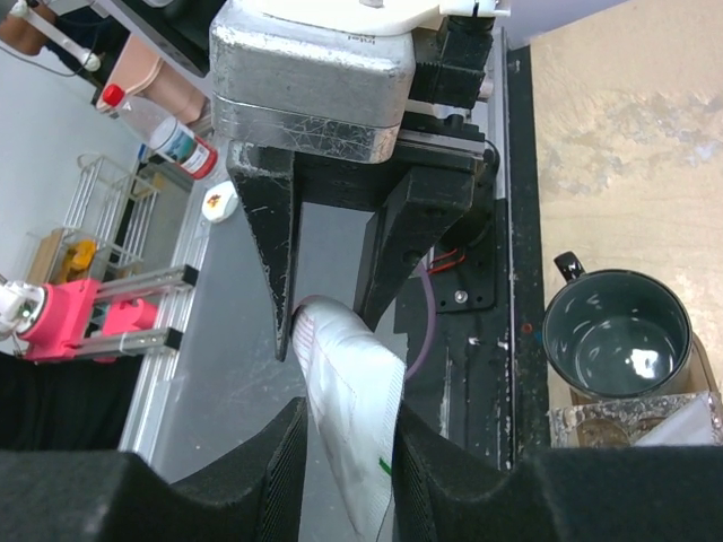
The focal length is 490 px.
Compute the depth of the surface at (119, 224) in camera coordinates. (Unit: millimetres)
2736mm

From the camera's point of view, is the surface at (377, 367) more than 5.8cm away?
yes

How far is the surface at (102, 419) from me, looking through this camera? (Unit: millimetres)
897mm

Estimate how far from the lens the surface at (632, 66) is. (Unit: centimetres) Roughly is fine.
53cm

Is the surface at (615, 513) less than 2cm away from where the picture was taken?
no

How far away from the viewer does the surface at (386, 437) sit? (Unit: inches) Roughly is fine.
4in

